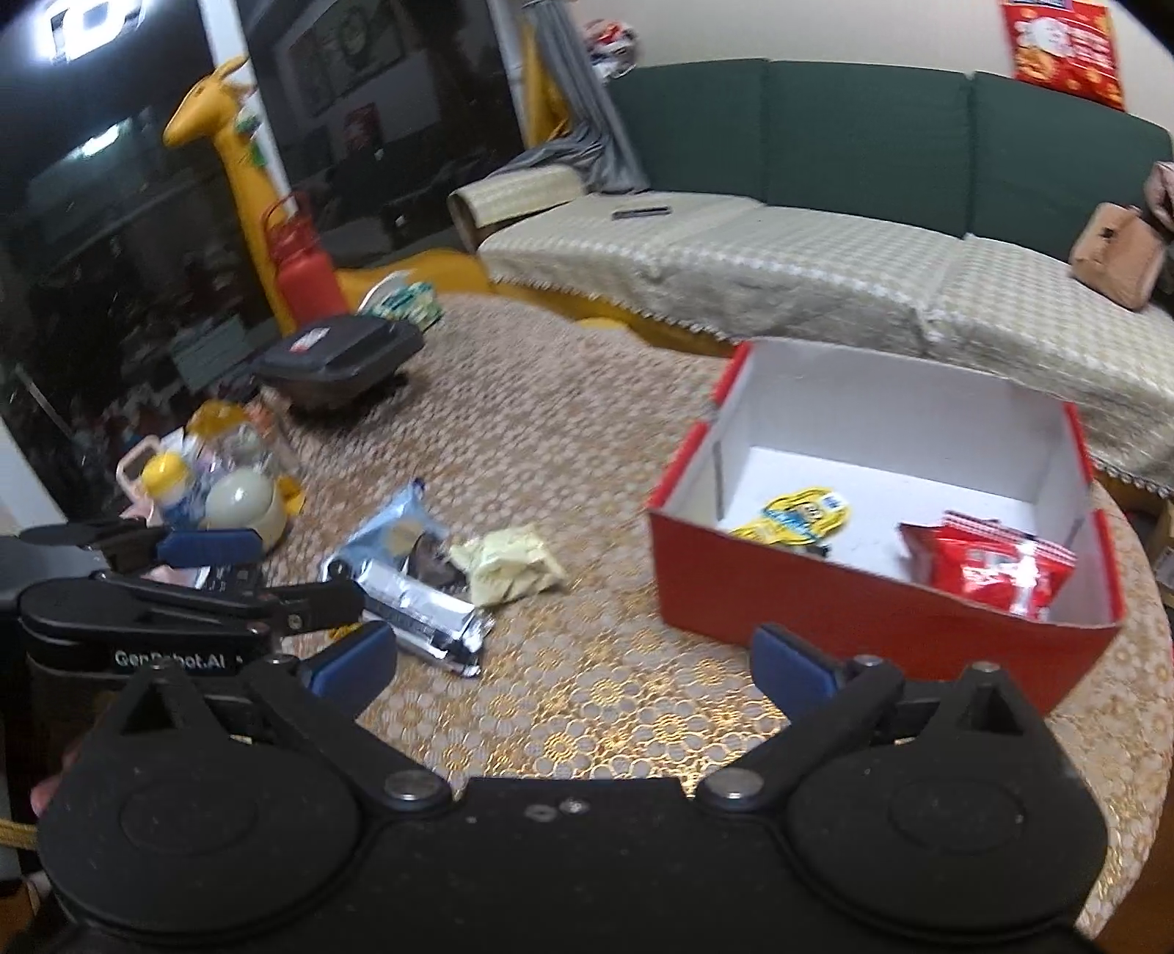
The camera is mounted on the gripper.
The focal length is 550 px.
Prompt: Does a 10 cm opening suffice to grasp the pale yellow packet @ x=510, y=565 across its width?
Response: yep

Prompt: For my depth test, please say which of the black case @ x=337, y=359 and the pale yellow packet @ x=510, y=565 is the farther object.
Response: the black case

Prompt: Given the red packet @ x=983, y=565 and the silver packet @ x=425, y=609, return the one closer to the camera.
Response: the red packet

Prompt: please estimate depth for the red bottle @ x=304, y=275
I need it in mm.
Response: around 727 mm

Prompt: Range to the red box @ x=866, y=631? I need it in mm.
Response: around 255 mm

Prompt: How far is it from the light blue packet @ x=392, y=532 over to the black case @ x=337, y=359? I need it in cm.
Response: around 29.4 cm

